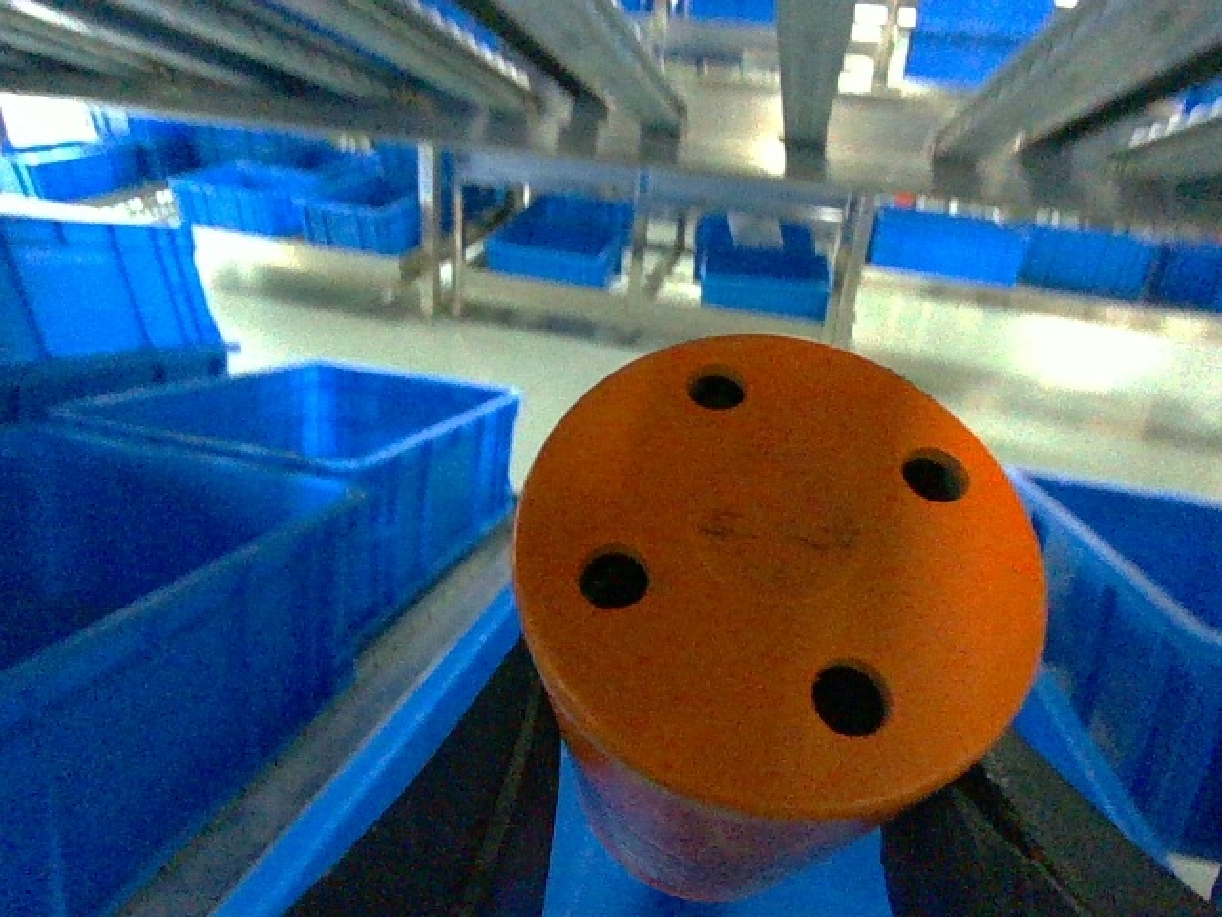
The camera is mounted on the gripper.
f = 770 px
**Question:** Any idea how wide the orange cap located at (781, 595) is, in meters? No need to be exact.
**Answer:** Probably around 0.05 meters.

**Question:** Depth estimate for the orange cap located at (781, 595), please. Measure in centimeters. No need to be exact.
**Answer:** Roughly 6 centimeters.

